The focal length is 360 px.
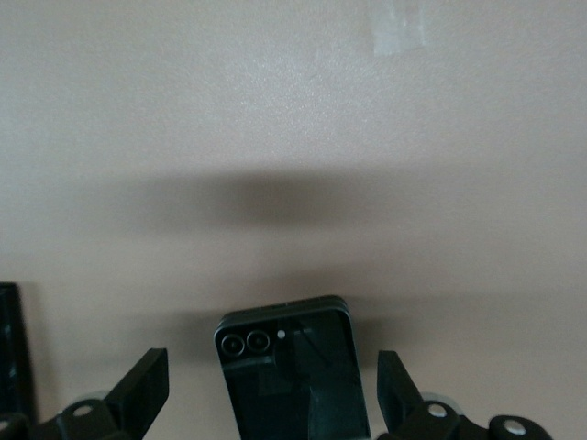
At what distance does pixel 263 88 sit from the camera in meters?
0.168

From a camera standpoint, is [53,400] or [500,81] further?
[53,400]

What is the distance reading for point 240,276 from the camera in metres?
0.189

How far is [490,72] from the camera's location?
0.543ft

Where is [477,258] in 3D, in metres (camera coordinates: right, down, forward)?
(0.095, 0.018, 0.186)

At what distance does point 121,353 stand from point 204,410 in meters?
0.058

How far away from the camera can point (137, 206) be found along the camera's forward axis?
0.594 ft

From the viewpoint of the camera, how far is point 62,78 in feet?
0.548

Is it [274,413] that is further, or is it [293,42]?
[274,413]

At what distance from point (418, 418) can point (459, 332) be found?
11.0 cm

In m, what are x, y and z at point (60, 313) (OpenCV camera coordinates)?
(-0.130, 0.050, 0.195)

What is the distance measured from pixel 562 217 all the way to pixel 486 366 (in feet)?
0.299

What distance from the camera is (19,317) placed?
0.633 ft

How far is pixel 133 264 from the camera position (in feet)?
0.617

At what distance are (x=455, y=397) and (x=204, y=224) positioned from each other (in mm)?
174

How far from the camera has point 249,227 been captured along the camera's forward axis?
183 millimetres

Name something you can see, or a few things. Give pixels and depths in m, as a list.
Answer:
- dark phone [293,371]: 0.182 m
